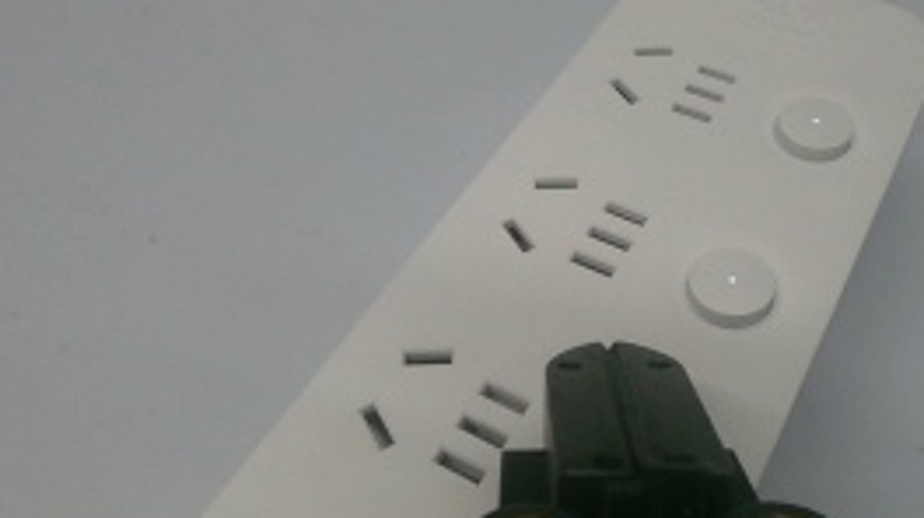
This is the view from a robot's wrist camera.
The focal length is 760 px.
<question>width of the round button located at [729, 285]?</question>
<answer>Around 0.014 m across.</answer>
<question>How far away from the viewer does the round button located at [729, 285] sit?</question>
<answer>0.123 m from the camera.</answer>
